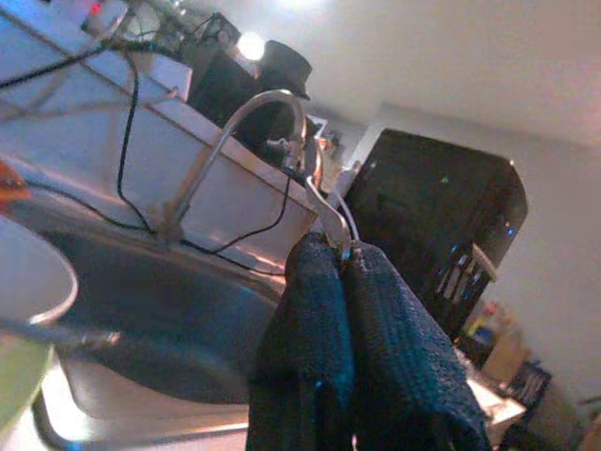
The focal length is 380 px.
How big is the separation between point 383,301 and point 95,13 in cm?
63.4

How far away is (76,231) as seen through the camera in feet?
1.683

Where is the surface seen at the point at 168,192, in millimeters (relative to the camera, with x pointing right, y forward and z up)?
(-248, 678, 63)

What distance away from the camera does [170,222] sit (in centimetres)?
63.0

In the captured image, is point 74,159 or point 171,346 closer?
point 74,159

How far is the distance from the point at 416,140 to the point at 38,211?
0.691 metres

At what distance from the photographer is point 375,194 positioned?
2.713 ft

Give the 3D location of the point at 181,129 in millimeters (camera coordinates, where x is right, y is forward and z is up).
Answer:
(-214, 646, 168)

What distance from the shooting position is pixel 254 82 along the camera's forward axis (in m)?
0.815

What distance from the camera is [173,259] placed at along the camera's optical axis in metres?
0.653

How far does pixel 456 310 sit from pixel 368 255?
844 mm

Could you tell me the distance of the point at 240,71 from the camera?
2.568ft

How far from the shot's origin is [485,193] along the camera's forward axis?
2.333 ft

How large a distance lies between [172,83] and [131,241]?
0.255m

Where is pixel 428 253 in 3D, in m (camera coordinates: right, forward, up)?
(0.234, 0.734, -0.050)

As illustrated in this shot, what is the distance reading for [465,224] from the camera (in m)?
0.714

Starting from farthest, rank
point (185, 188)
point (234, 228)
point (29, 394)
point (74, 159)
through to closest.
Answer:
point (234, 228)
point (185, 188)
point (74, 159)
point (29, 394)

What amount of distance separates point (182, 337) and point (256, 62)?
60.0 cm

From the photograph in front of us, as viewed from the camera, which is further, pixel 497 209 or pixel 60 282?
pixel 497 209

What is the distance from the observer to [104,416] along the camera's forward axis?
0.778 feet

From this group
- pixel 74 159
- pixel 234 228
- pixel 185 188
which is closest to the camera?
pixel 74 159

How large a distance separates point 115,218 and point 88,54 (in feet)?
0.828

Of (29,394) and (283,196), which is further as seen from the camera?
(283,196)
